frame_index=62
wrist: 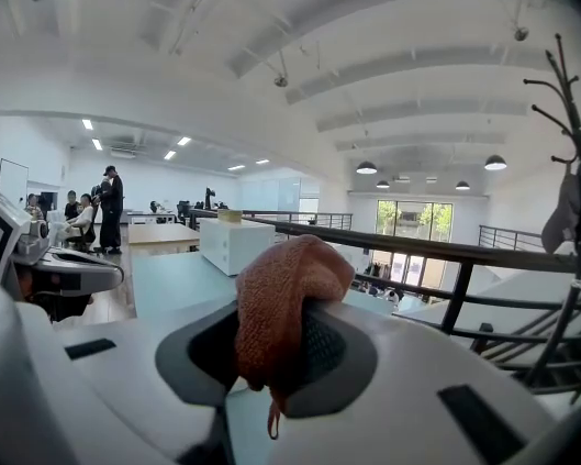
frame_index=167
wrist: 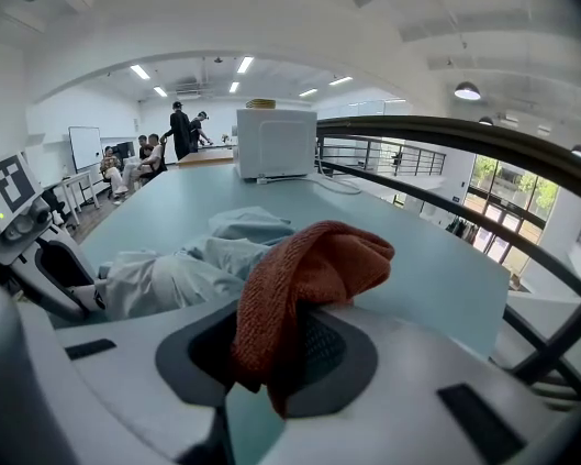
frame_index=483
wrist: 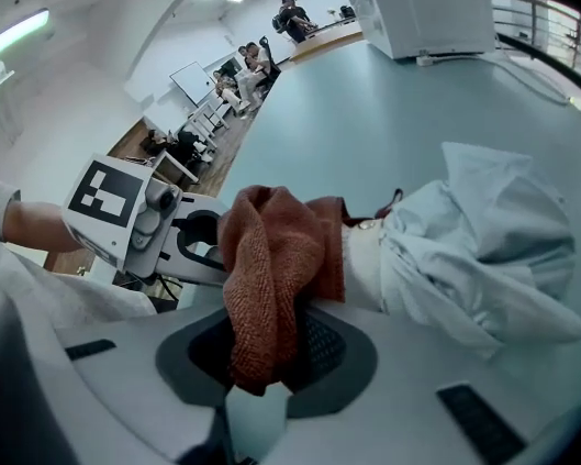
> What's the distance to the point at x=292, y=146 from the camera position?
0.9 ft
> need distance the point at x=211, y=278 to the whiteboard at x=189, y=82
15.8 ft
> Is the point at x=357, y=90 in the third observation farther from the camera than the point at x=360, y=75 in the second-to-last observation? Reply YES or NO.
NO
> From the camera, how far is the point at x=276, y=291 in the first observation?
0.3 ft
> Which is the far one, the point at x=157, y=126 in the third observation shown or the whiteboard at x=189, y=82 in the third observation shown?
the whiteboard at x=189, y=82 in the third observation shown
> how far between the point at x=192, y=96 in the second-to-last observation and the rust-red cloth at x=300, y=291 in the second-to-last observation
23.3 ft
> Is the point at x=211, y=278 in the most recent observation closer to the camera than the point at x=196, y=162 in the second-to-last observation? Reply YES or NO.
YES
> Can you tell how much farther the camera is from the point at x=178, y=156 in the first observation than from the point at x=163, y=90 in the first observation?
10.1 ft
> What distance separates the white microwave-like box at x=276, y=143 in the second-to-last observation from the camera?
1.8 ft
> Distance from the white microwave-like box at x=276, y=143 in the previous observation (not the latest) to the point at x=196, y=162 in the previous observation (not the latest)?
3.6 ft
